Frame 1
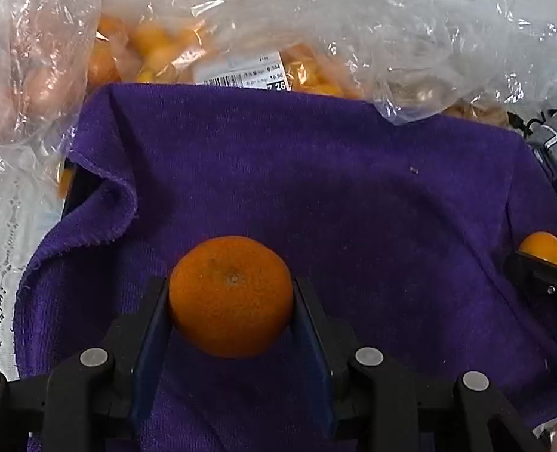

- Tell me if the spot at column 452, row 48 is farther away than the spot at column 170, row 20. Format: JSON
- {"answer": true}
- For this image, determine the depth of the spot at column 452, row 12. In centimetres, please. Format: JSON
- {"answer_cm": 23}
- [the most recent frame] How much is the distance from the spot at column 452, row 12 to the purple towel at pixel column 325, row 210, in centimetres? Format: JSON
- {"answer_cm": 20}
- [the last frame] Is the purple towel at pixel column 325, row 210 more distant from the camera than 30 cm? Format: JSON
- {"answer": false}
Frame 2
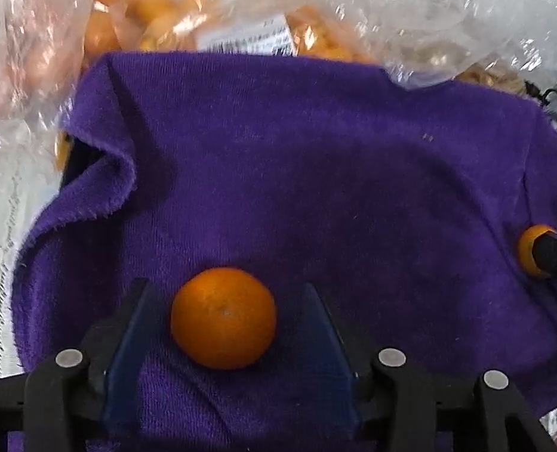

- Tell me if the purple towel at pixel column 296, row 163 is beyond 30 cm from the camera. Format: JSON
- {"answer": false}
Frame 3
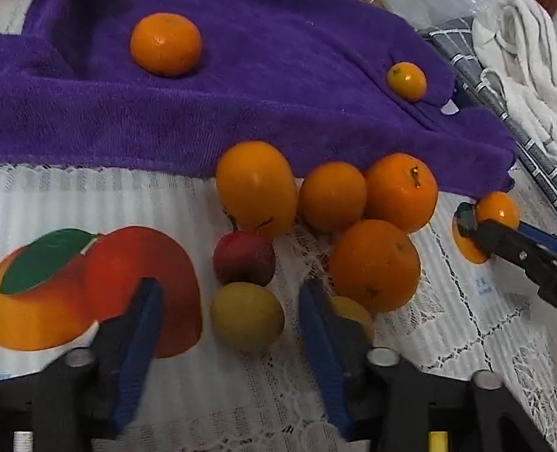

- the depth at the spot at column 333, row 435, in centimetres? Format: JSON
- {"answer_cm": 12}
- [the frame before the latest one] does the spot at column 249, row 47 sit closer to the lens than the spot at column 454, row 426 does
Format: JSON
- {"answer": false}
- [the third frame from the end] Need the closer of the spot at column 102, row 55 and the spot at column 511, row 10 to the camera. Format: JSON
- {"answer": "spot at column 102, row 55"}
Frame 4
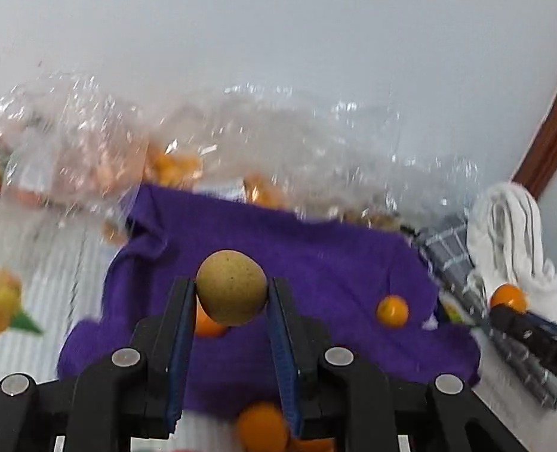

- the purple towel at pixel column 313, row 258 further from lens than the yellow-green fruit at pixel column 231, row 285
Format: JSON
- {"answer": true}
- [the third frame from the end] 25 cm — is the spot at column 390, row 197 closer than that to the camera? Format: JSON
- {"answer": true}
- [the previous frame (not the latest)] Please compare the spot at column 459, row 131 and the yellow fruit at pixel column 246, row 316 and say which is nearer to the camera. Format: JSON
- {"answer": "yellow fruit at pixel column 246, row 316"}
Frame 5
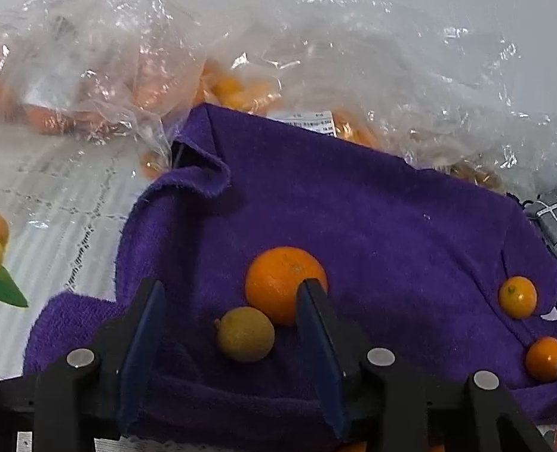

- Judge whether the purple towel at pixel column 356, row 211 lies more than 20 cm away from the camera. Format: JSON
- {"answer": true}
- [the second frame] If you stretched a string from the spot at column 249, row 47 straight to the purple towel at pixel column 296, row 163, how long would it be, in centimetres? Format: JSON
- {"answer_cm": 7}
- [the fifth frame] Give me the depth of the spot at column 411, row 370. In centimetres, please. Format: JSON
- {"answer_cm": 8}
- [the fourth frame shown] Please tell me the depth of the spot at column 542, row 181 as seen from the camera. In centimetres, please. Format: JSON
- {"answer_cm": 63}
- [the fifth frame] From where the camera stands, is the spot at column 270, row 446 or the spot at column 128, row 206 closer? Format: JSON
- {"answer": "spot at column 270, row 446"}
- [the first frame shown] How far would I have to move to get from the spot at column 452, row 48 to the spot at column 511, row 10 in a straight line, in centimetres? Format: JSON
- {"answer_cm": 7}
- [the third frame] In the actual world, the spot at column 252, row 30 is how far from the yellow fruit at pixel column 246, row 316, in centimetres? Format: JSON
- {"answer_cm": 22}
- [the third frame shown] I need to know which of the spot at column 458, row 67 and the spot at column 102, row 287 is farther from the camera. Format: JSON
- {"answer": "spot at column 458, row 67"}
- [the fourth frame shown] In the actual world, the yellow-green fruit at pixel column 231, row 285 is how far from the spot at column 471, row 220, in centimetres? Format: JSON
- {"answer_cm": 53}
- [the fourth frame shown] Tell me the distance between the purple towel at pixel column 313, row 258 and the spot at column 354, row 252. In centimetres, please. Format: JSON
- {"answer_cm": 6}
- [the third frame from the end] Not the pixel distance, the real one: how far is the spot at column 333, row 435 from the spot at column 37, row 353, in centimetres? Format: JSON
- {"answer_cm": 11}
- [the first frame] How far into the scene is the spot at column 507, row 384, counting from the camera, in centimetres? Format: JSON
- {"answer_cm": 18}
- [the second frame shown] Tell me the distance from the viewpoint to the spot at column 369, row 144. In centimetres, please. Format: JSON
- {"answer_cm": 21}
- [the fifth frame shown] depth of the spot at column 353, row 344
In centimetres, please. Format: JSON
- {"answer_cm": 9}
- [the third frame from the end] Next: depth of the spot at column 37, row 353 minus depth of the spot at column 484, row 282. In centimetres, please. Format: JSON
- {"answer_cm": -11}
